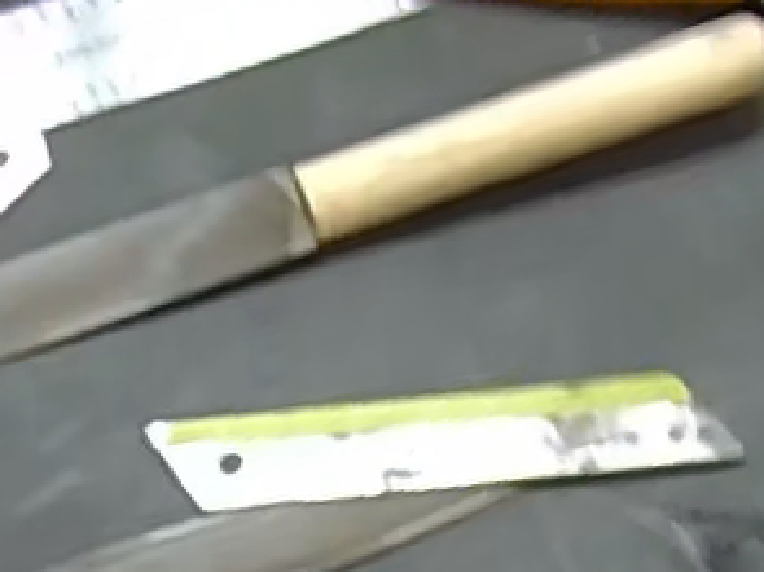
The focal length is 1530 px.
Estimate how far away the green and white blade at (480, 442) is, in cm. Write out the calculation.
Edges: (166, 468), (715, 416)
True span ≈ 10.1 cm
Span in pixels = √((715 − 166)² + (468 − 416)²) = 551 px
Distance = focal length × true span ÷ span in pixels = 1530 × 10.1 ÷ 551 = 28.0 cm
